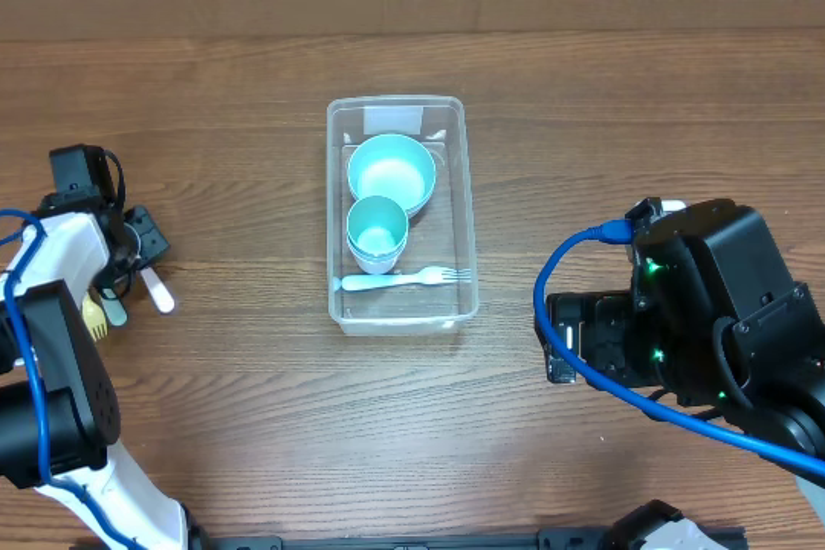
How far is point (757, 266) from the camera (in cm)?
36.2
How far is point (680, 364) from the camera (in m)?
0.425
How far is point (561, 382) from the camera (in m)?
0.511
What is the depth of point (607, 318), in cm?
48.4
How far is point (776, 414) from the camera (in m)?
0.331
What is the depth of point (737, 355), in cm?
36.7
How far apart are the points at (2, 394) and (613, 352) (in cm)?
43.0
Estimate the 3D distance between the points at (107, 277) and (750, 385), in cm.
71.8
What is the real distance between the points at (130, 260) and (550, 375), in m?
0.531
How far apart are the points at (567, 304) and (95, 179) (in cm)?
52.7
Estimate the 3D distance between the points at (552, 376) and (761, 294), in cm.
17.5
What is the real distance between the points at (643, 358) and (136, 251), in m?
0.595
